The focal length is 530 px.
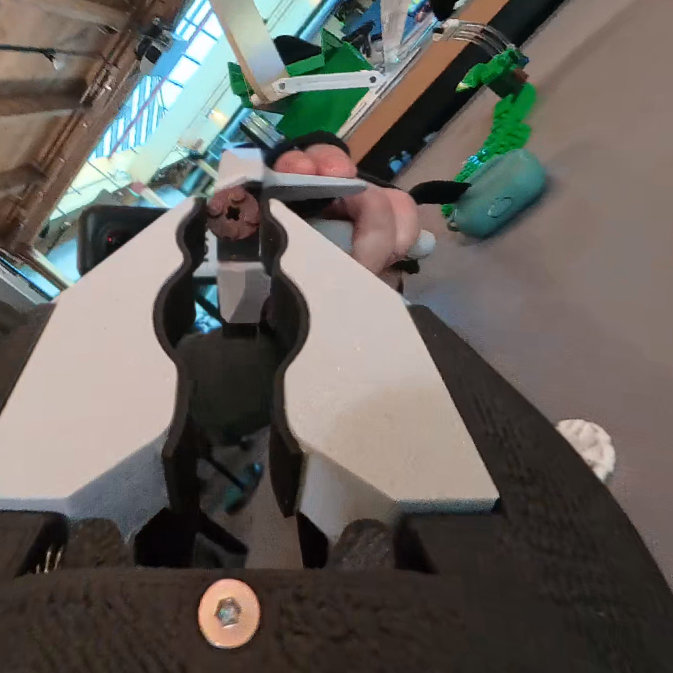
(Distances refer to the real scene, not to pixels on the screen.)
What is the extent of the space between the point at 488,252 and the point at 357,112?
22.68 inches

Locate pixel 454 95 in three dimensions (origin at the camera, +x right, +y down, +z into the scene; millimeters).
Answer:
(144, -310, 666)

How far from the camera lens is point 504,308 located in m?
0.274

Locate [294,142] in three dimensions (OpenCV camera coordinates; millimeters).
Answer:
(-23, -100, 256)

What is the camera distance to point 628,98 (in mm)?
316

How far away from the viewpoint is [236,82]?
940mm

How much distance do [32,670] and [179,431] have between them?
0.100 feet

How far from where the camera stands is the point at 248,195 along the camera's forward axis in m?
0.147

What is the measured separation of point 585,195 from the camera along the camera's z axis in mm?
283

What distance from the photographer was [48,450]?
67mm

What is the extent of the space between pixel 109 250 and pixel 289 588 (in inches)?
9.93

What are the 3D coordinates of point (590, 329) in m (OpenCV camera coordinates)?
(0.089, -0.006, 0.218)

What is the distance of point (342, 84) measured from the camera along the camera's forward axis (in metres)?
0.741

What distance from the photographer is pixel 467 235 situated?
0.341m

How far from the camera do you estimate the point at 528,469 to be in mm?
77
